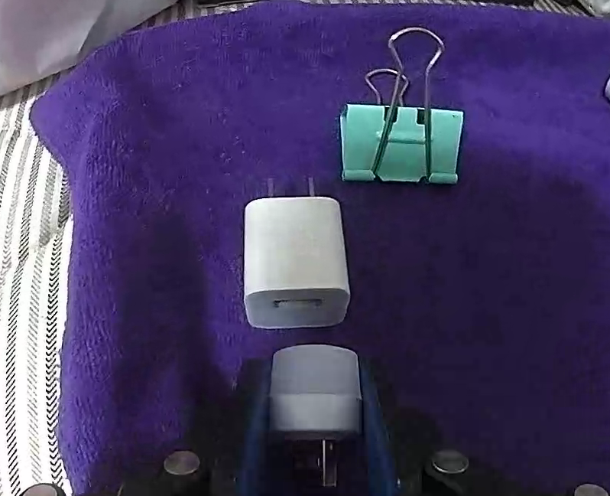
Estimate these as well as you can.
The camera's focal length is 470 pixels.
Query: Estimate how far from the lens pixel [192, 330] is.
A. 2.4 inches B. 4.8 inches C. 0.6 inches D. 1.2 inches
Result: B
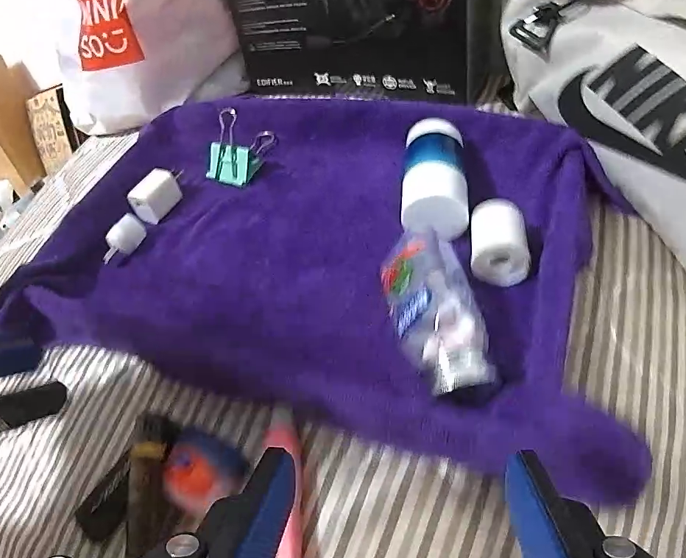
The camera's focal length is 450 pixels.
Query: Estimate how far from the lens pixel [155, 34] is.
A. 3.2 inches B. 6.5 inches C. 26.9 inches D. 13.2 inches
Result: D
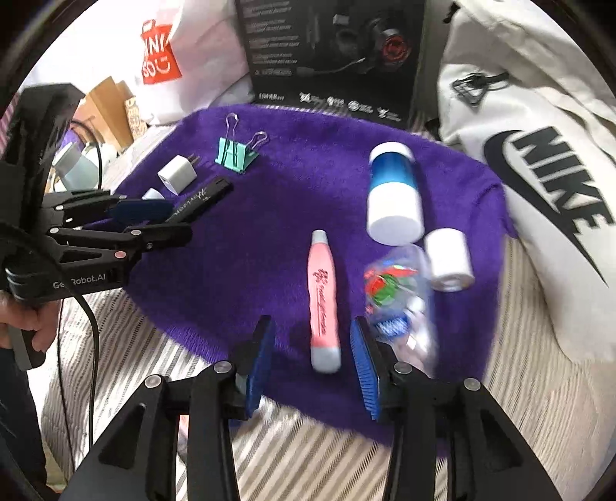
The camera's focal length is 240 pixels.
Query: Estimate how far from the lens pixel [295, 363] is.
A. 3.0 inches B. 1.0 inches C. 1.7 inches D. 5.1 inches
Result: D
